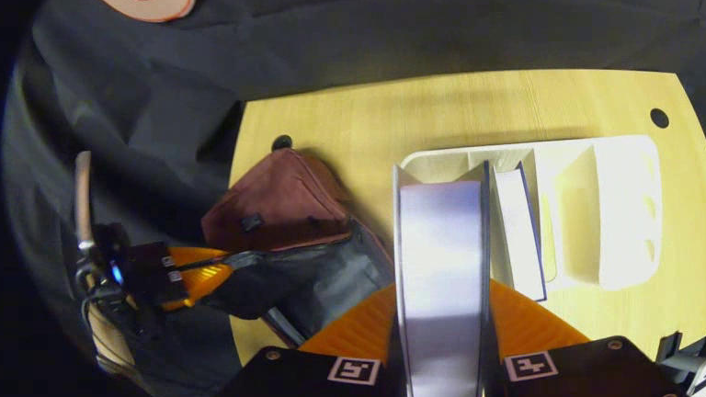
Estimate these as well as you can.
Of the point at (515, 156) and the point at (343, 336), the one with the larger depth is the point at (515, 156).
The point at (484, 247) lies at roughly 0.103 meters from the camera.
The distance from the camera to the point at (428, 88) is 0.555 meters.
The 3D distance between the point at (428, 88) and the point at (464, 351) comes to 0.574 meters.
